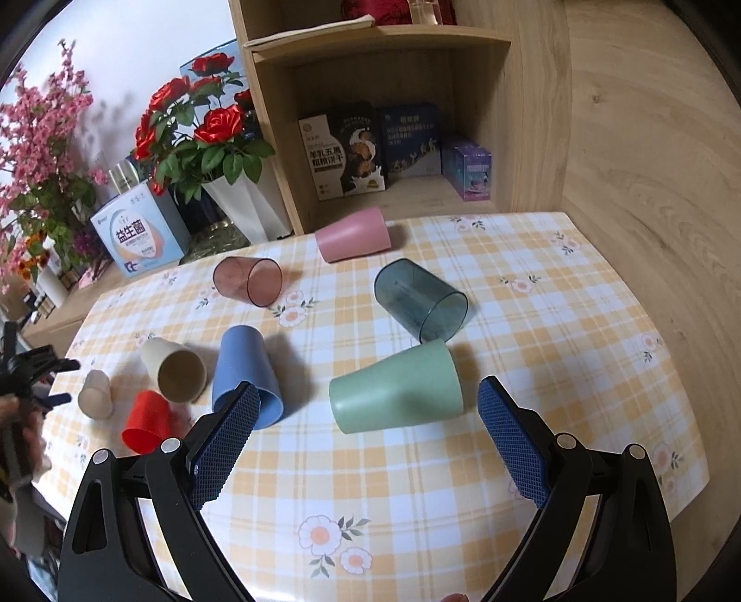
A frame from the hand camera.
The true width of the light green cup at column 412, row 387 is 0.060 metres.
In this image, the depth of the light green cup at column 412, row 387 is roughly 0.215 metres.
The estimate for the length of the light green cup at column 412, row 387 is 0.104 metres.
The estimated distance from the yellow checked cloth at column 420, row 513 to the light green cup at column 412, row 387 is 0.113 metres.
